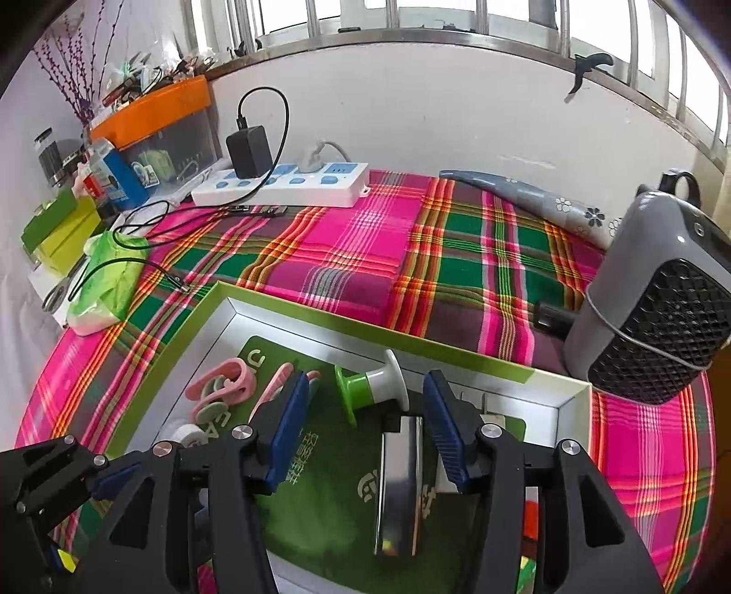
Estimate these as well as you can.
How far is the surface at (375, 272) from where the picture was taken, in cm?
About 21.8cm

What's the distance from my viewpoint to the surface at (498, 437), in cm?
About 7.1cm

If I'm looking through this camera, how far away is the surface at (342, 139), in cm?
About 44.2cm

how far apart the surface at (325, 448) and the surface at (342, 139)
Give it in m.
About 0.486m

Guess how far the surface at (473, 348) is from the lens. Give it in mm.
About 166mm

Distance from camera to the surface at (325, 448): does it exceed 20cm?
No

